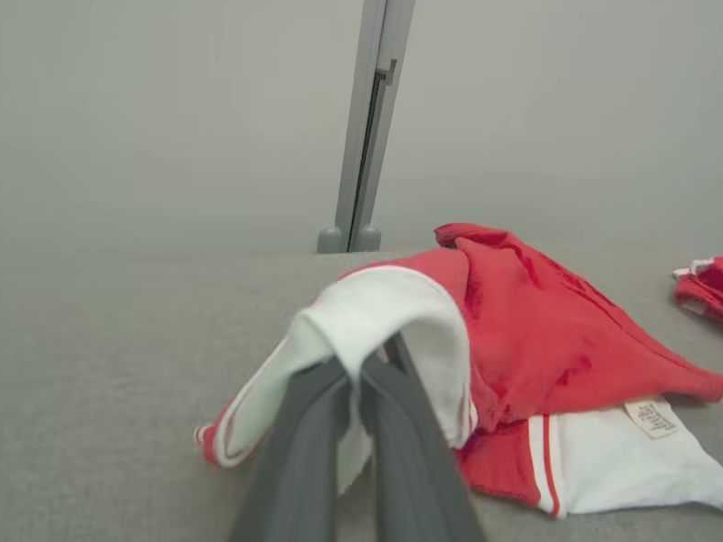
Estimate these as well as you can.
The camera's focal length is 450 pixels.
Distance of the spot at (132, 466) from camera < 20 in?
Yes.

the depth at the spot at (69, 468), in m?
0.217 m or so.

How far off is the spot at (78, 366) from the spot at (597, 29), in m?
About 0.797 m, straight-line.

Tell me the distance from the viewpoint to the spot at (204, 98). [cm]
Roughly 57.5 cm.

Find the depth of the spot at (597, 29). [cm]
Its depth is about 67.2 cm.

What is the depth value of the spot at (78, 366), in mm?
It's roughly 274 mm from the lens.

